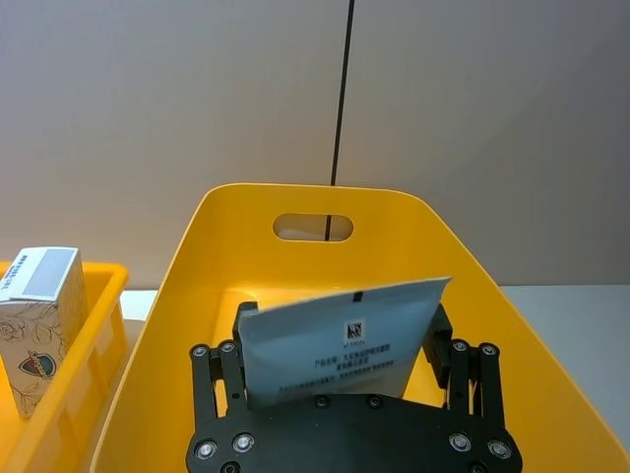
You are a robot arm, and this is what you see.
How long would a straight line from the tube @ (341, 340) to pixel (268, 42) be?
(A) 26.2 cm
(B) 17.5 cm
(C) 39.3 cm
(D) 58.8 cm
(A) 26.2 cm
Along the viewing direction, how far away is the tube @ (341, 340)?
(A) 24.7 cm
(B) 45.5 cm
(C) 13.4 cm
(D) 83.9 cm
(C) 13.4 cm
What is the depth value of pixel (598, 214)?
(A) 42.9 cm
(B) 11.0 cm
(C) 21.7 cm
(A) 42.9 cm
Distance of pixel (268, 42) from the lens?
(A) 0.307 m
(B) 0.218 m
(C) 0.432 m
(A) 0.307 m
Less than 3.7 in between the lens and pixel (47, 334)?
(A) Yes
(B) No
(B) No
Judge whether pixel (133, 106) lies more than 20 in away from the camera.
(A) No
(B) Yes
(A) No
